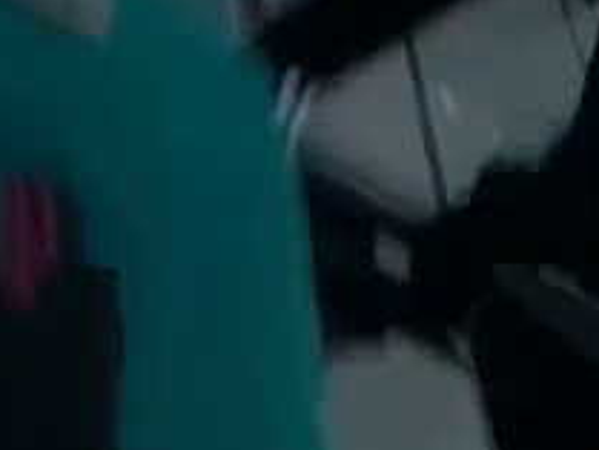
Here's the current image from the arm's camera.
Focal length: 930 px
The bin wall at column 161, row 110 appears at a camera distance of 33.4 centimetres.
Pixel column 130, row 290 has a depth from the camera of 32.9 centimetres.
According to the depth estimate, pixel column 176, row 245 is 32.5 centimetres from the camera.
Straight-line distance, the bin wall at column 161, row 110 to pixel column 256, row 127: 4.0 centimetres.
